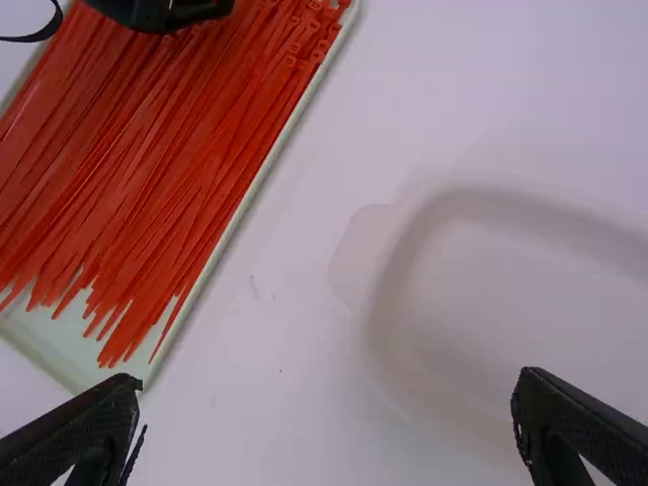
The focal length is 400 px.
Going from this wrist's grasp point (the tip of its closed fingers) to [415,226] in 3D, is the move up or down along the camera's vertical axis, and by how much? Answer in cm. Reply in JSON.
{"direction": "up", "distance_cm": 4.8}

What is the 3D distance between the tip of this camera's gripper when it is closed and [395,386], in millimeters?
167

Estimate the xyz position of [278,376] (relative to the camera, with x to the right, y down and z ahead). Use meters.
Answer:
(-0.031, 0.085, 0.263)

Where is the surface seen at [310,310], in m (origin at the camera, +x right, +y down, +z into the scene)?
(-0.010, 0.042, 0.269)

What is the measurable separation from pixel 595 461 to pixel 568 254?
0.670 ft

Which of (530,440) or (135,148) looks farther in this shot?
(135,148)

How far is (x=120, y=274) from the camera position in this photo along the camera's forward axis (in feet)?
0.971

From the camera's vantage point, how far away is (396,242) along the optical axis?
8.93 inches

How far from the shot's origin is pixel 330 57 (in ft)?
0.978

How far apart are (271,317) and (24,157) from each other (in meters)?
0.261

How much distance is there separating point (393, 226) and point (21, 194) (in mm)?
311

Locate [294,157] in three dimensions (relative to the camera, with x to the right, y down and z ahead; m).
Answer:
(-0.023, -0.067, 0.295)

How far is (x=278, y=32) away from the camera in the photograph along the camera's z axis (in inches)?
12.05

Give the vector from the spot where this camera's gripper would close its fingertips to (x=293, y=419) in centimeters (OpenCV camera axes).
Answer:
(-2.1, 7.6, 16.1)

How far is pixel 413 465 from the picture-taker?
0.774ft

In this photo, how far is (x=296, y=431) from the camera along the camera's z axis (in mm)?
254

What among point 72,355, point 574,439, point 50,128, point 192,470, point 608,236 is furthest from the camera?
point 50,128

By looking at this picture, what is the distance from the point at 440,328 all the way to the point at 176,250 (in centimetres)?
19.2

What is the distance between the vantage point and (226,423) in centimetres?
26.4

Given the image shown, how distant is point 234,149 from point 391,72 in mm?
130

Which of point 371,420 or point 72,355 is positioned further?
point 72,355

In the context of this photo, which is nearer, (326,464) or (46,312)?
(326,464)

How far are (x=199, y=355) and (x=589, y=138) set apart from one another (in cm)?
30.0

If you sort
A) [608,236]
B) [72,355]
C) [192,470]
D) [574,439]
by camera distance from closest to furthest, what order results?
1. [574,439]
2. [608,236]
3. [192,470]
4. [72,355]

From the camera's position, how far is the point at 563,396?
7.6 centimetres

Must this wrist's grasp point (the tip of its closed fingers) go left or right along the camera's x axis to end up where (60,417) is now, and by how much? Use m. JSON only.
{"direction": "left", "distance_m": 0.049}

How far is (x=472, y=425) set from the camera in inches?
9.19
